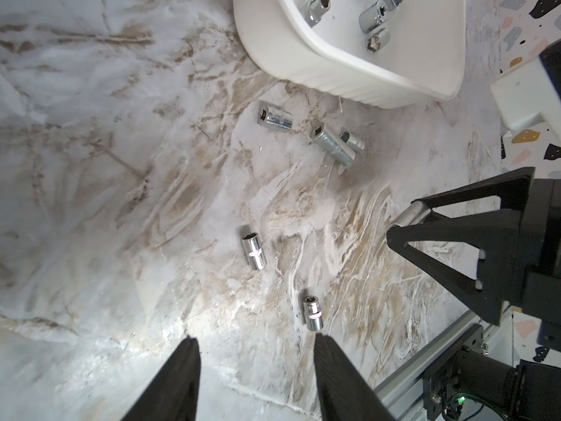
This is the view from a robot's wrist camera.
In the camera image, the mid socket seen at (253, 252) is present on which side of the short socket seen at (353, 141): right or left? left
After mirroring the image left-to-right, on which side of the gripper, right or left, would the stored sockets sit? left
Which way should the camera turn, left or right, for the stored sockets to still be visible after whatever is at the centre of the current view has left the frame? right
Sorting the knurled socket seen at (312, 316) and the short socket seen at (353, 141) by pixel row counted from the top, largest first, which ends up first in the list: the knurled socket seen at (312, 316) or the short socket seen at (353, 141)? the knurled socket
